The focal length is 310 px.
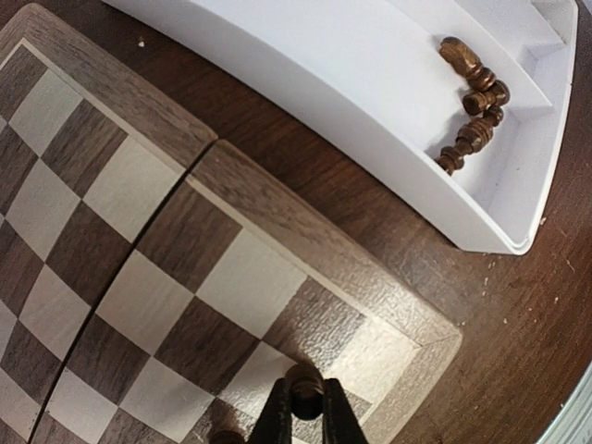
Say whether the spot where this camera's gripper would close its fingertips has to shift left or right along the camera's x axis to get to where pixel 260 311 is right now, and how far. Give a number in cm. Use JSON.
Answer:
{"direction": "left", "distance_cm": 1.7}

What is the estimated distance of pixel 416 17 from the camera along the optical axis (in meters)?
0.15

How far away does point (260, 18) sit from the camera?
135 mm

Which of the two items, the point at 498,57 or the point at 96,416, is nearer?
the point at 96,416

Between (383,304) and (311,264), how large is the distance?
0.04 meters

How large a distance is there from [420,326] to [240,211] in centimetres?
9.1

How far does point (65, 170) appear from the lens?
0.10 m

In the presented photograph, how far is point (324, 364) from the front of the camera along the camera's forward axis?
0.12 metres

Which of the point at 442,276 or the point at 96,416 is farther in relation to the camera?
the point at 442,276

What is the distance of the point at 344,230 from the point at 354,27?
11.2 cm

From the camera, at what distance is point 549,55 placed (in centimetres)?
16.4

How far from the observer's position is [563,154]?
0.614ft

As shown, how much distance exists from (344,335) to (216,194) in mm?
73

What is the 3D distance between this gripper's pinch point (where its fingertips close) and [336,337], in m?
0.03

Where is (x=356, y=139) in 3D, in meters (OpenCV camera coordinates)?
(0.022, -0.039, 0.127)

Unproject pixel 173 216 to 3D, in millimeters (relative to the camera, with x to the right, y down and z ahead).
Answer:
(-47, -5, 105)

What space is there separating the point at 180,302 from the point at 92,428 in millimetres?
76

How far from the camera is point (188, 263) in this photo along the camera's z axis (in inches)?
4.18

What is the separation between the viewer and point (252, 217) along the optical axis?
11.1cm

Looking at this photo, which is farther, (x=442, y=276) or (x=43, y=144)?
(x=442, y=276)

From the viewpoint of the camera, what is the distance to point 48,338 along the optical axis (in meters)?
0.09

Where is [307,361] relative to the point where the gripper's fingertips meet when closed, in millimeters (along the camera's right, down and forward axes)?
(0, -2, 22)

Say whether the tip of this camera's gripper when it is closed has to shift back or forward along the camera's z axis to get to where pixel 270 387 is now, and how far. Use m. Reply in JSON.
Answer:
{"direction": "forward", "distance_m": 0.019}

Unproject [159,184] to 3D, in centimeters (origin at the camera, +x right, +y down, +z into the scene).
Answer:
(-5.3, -1.7, 10.4)
